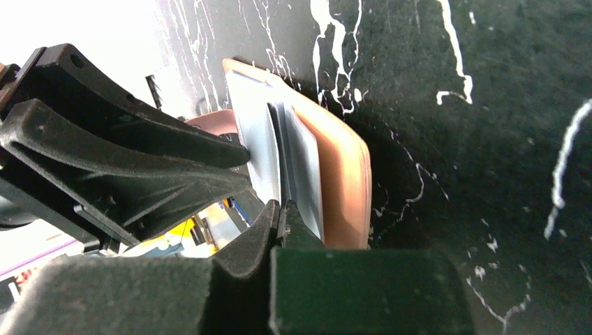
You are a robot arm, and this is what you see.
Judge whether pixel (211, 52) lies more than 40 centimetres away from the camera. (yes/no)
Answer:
no
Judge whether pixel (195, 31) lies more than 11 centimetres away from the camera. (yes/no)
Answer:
yes
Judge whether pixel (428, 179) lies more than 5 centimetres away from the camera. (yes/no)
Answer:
yes
